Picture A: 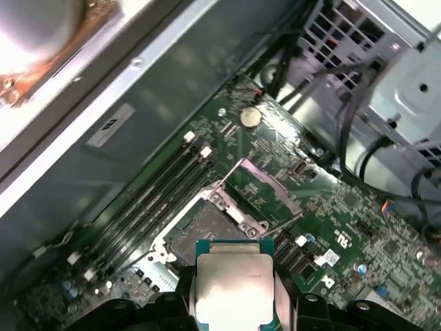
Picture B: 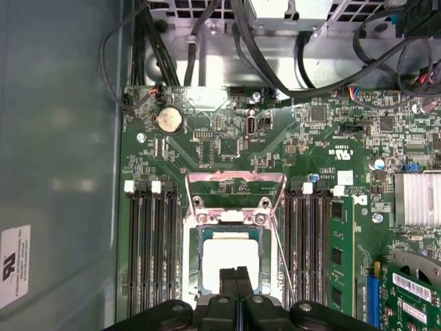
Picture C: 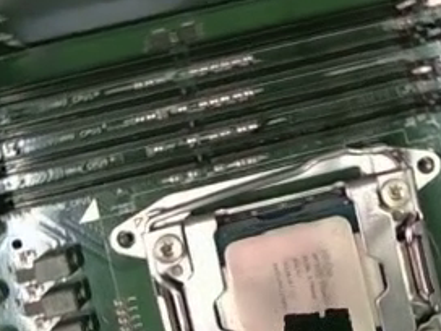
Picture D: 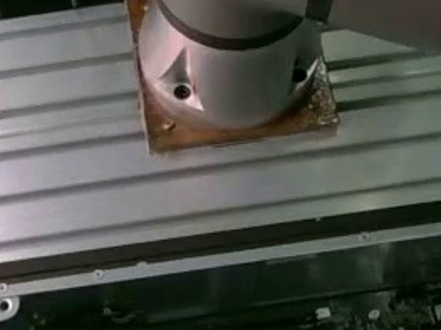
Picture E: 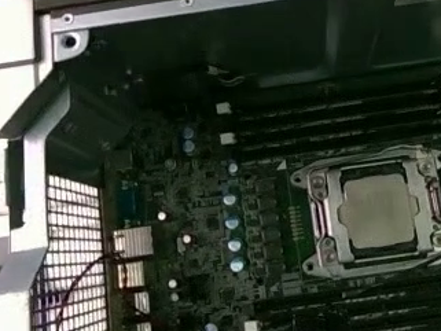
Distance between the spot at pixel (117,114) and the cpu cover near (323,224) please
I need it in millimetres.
~142 millimeters.
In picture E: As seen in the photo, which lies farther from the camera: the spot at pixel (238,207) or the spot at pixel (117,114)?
The spot at pixel (238,207).
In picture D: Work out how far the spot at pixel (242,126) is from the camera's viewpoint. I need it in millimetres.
~552 millimeters.
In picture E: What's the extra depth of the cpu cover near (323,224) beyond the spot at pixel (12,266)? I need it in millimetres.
~117 millimeters.
